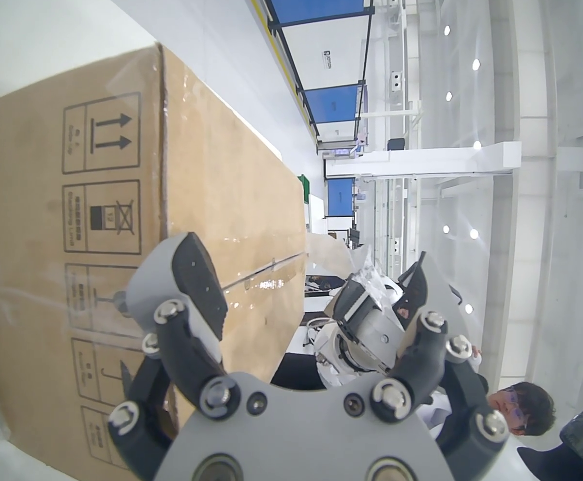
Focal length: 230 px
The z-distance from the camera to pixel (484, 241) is 444 cm.
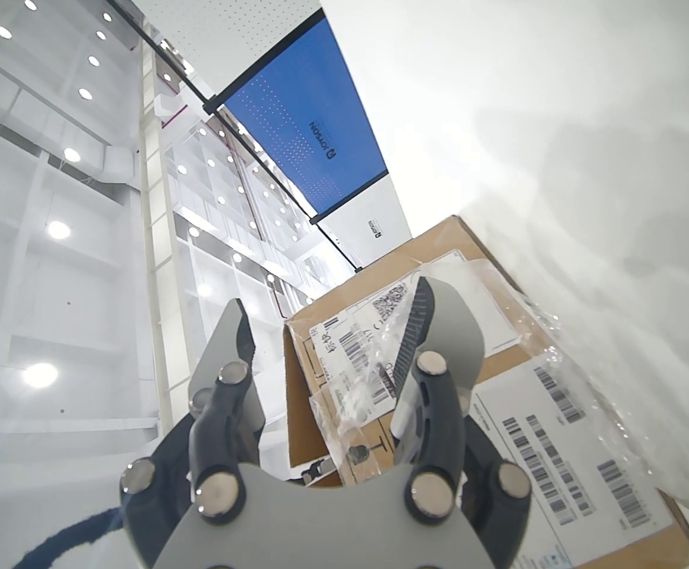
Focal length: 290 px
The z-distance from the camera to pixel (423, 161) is 22 cm.
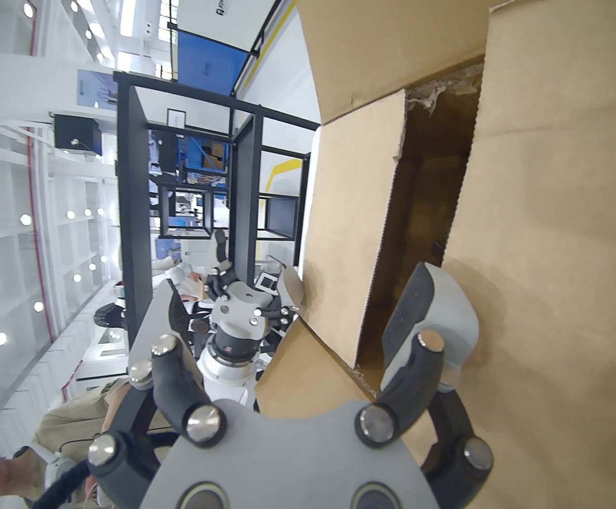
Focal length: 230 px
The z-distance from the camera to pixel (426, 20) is 12 cm.
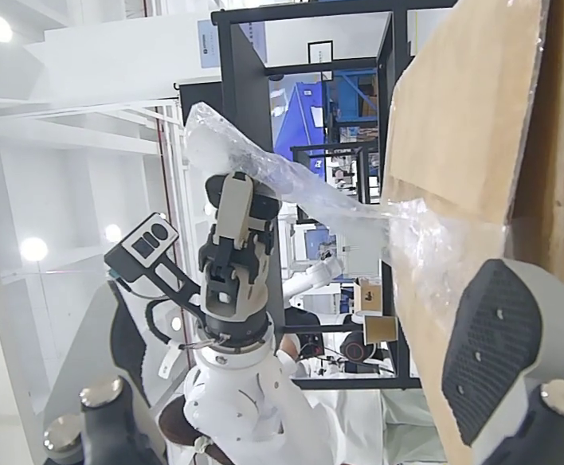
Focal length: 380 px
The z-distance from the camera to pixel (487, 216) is 12 cm.
